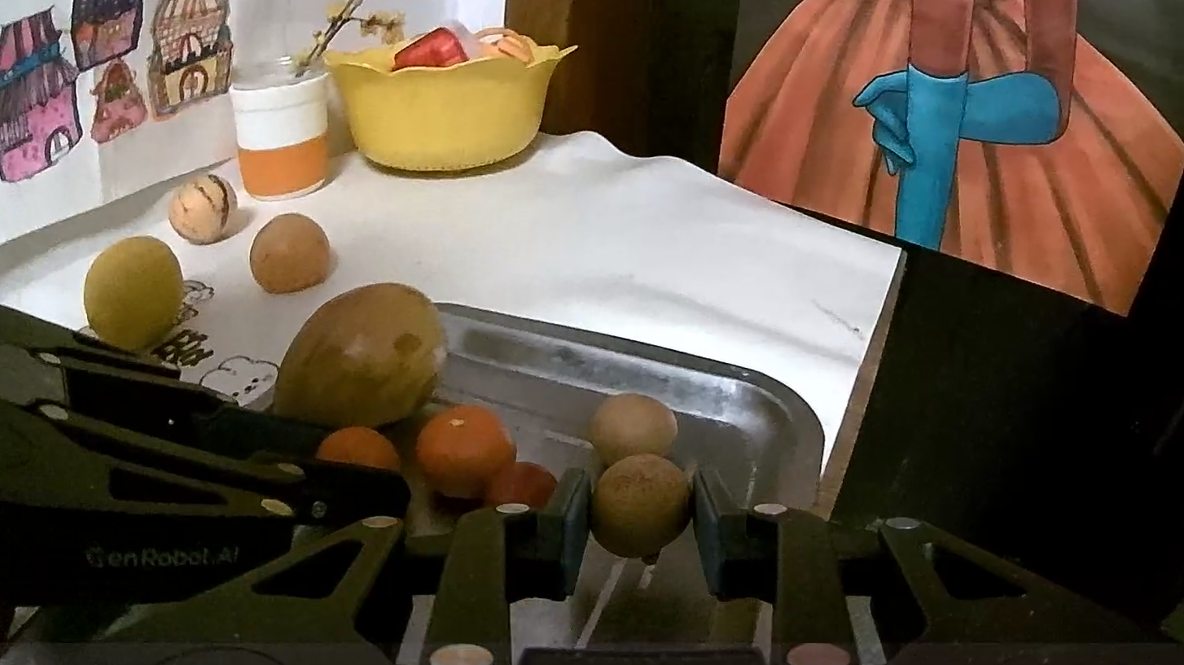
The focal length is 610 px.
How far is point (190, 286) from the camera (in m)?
0.294
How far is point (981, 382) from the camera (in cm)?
75.0
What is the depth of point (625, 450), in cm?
20.0
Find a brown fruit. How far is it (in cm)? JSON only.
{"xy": [365, 362], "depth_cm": 19.4}
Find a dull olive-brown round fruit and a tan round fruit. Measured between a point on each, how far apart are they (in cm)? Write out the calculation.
Dull olive-brown round fruit: pixel (641, 495), depth ≈ 12.8 cm
Tan round fruit: pixel (632, 425), depth ≈ 20.1 cm
Offset across the image ≈ 0.6 cm
Depth offset = 20.1 - 12.8 = 7.3 cm
Distance = √(offset across the image² + depth offset²) = √(0.6² + 7.3²) = 7.3 cm
